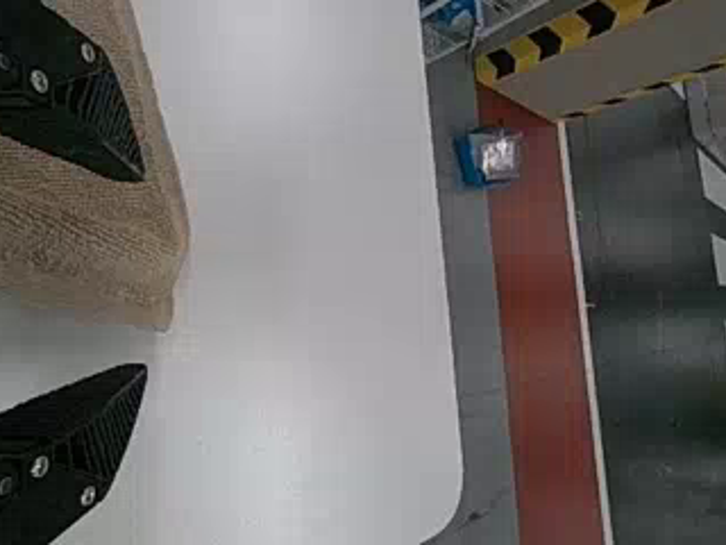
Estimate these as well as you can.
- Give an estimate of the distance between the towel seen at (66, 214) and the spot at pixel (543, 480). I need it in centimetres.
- The towel seen at (66, 214) and the spot at pixel (543, 480) sit about 231.7 centimeters from each other.
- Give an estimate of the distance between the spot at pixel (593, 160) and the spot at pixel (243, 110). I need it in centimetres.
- The spot at pixel (593, 160) and the spot at pixel (243, 110) sit about 327.3 centimeters from each other.
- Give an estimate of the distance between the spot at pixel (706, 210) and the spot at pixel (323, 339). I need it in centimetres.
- The spot at pixel (706, 210) and the spot at pixel (323, 339) sit about 626.4 centimeters from each other.
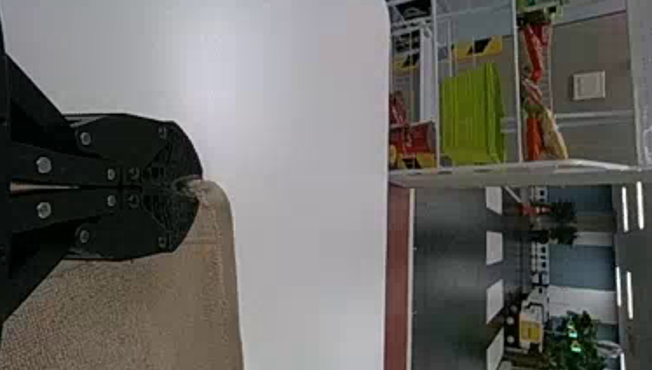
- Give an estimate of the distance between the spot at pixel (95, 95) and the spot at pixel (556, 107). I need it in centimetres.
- The spot at pixel (95, 95) and the spot at pixel (556, 107) sit about 205.1 centimeters from each other.
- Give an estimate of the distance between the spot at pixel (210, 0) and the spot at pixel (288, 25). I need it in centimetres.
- The spot at pixel (210, 0) and the spot at pixel (288, 25) sit about 10.0 centimeters from each other.
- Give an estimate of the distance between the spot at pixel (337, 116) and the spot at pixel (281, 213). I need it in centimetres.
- The spot at pixel (337, 116) and the spot at pixel (281, 213) sit about 15.4 centimeters from each other.
